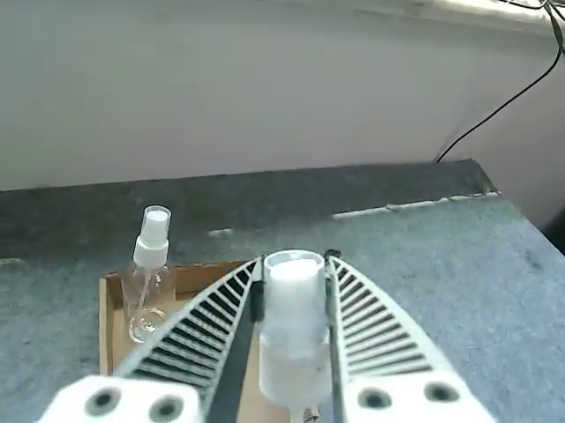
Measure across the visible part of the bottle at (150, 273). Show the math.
Physical size ≈ 3.5 cm
Edges: (123, 275), (170, 272)
Apparent size = sqrt((170 - 123)^2 + (275 - 272)^2) = 47 px
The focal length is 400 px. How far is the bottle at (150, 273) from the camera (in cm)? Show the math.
Depth = focal length * physical size / apparent size = 400 * 3.5 / 47 = 29.8 cm
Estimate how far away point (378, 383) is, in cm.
7.7
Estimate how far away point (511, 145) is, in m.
0.747
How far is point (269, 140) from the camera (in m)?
0.527
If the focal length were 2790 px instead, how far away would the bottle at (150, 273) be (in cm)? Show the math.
Depth = focal length * physical size / apparent size = 2790 * 3.5 / 47 = 207.8 cm
